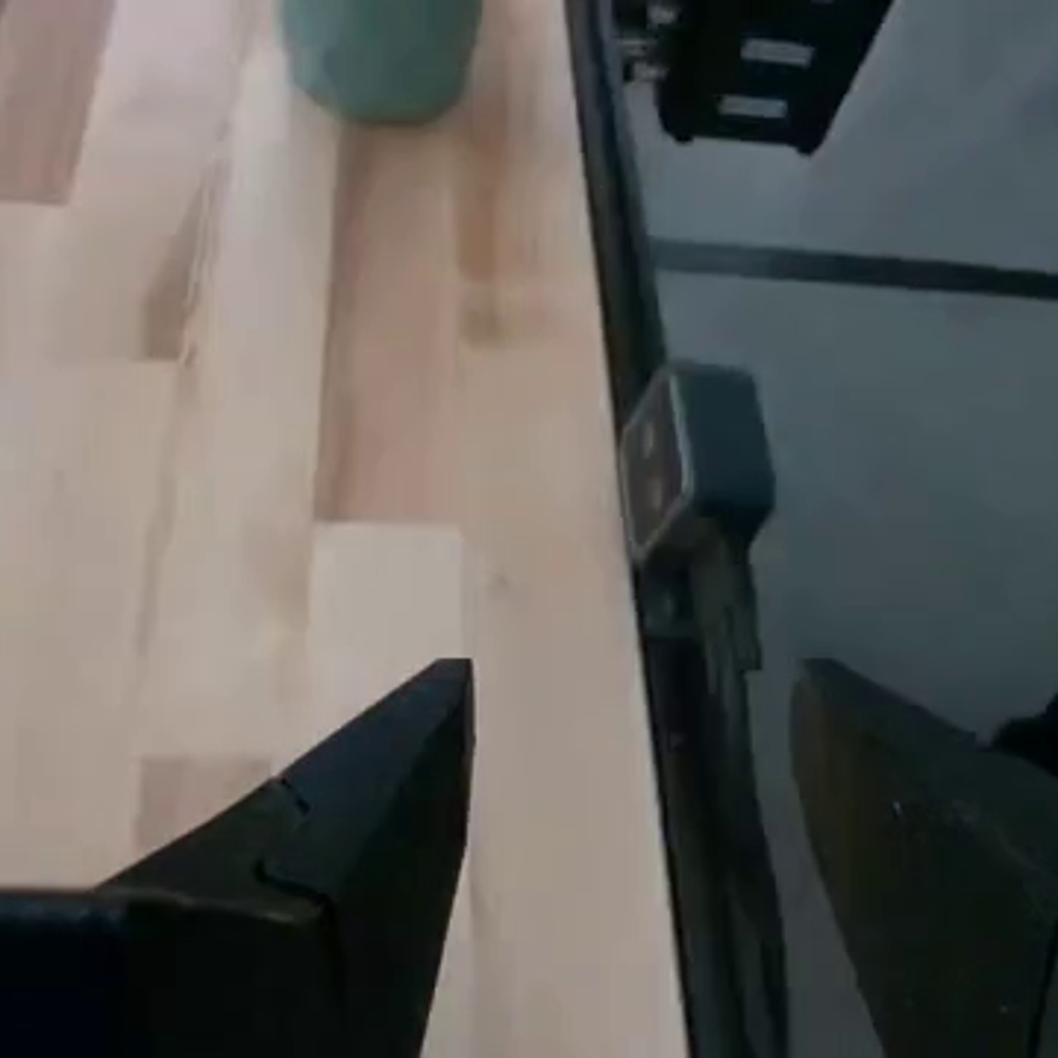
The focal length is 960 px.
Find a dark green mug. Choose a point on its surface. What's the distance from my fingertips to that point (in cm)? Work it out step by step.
Where the fingertips would meet: at (646, 704), depth ≈ 11.0 cm
Dark green mug: at (380, 54), depth ≈ 34.0 cm
Ahead = object depth − fingertip depth = 34.0 − 11.0 = 23.0 cm
Right of the fingertips ≈ -7.4 cm
Down from the fingertips ≈ -19.3 cm
Total distance = √(ahead² + right² + down²) = √(23.0² + (-7.4)² + (-19.3)²) = 30.9 cm
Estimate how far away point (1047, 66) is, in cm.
209.3
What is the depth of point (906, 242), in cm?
171.2
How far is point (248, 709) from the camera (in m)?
0.25
